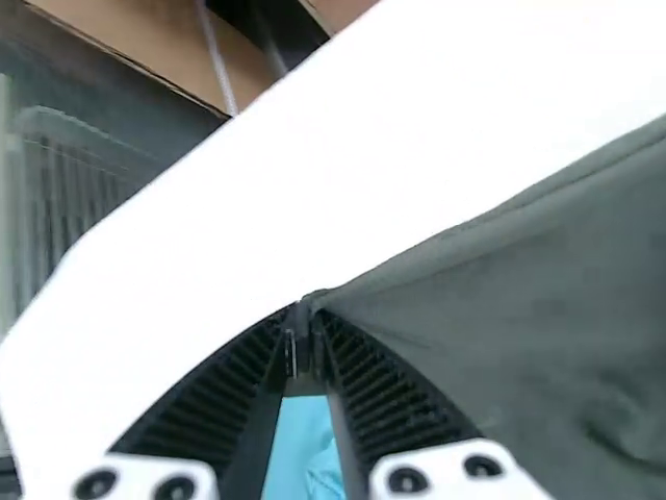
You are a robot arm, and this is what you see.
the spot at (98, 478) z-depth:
7.3 cm
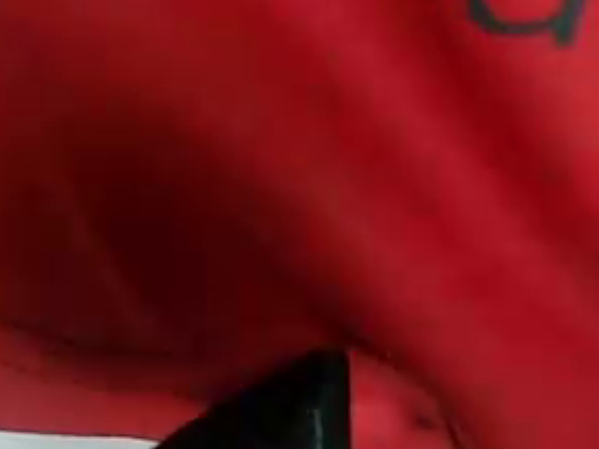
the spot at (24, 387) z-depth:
14.1 cm
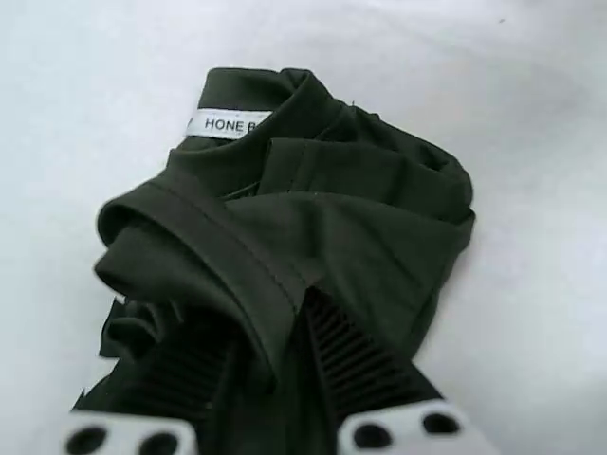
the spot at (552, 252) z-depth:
15.1 cm
